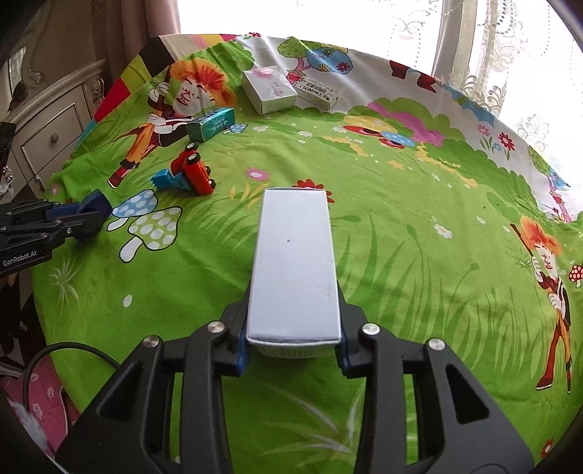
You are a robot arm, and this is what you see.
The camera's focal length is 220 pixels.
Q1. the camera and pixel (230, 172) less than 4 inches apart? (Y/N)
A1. N

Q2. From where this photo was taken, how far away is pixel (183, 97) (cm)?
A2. 27.9

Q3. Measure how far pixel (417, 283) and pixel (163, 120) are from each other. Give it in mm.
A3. 372

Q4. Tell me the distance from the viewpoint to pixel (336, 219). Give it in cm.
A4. 17.6

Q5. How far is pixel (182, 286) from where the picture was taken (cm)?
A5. 12.9

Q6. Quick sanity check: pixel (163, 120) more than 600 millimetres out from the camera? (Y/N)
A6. N

